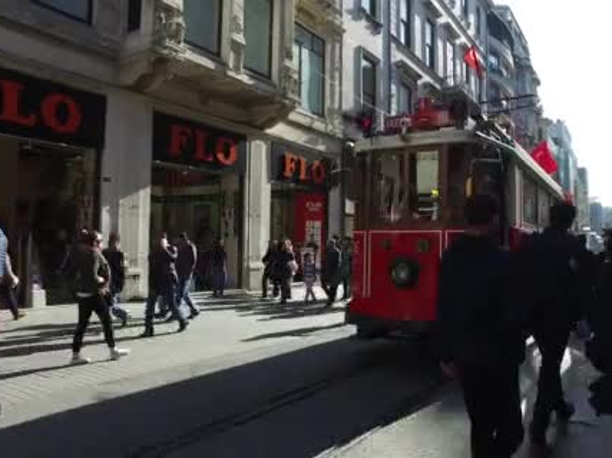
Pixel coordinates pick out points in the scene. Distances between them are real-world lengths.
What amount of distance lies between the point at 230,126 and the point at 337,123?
547cm

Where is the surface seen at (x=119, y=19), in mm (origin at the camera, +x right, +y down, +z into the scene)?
(-4016, -4547, 13741)

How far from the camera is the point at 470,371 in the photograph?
3158 millimetres

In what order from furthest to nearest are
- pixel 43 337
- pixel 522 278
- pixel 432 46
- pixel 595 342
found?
pixel 432 46 > pixel 43 337 > pixel 595 342 > pixel 522 278

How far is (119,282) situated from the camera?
10558 mm

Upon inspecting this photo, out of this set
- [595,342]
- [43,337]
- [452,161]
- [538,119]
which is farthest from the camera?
[538,119]

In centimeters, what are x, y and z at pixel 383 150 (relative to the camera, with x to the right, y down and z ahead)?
(100, -101, 795)

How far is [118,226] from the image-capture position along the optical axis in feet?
45.0

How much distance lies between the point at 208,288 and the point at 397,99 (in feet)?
41.8

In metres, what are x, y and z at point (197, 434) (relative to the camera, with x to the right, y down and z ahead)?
(-0.87, 1.65, 5.05)

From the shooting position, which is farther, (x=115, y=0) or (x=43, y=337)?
(x=115, y=0)

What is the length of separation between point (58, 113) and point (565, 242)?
10.6 metres

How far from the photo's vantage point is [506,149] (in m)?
7.74

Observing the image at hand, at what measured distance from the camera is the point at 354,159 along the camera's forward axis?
8.25m

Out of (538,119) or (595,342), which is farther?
(538,119)

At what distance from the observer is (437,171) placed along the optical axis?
294 inches

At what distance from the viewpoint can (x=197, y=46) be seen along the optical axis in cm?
1499

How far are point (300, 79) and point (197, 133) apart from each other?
202 inches

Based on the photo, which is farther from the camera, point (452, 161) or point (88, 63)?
point (88, 63)

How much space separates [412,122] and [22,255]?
335 inches

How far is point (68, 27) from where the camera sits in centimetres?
1253

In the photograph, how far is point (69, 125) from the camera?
12.7 metres

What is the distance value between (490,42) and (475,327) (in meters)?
45.2
